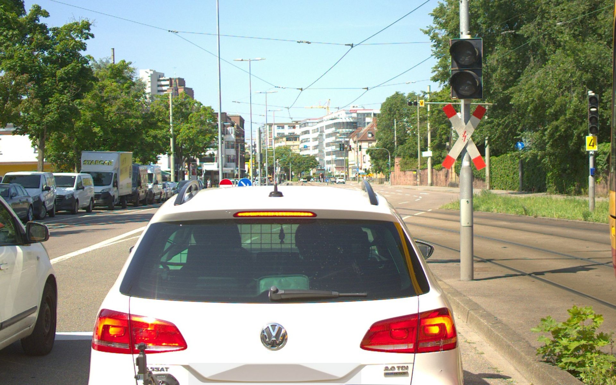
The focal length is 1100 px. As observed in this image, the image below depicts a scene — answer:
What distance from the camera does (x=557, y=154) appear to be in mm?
54927

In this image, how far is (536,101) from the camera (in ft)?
174

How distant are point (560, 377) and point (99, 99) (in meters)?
57.7

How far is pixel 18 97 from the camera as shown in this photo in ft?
155

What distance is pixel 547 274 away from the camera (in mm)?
14816

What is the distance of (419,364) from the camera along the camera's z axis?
459 centimetres

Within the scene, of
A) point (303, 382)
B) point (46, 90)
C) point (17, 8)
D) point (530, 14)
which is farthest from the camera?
point (530, 14)

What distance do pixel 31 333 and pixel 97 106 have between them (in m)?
56.1

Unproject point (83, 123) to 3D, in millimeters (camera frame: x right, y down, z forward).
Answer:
(-11255, -3283, 55543)

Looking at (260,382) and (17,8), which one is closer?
(260,382)

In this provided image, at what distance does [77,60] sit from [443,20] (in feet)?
64.2

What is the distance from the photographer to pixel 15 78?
46.1 meters

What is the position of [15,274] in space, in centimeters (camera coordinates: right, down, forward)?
(-211, 62, 800)

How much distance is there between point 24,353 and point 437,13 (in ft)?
173

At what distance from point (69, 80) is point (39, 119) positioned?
8.00 feet

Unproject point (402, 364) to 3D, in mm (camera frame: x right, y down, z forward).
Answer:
(400, 726, 4570)

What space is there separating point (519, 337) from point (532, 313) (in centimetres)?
147

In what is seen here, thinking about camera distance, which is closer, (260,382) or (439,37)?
(260,382)

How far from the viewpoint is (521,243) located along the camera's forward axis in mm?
21664

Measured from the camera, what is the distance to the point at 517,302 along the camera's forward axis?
11.6 metres

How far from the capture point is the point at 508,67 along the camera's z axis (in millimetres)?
58730

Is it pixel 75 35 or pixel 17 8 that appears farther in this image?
pixel 75 35

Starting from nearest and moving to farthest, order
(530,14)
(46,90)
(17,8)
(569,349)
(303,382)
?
(303,382) → (569,349) → (17,8) → (46,90) → (530,14)
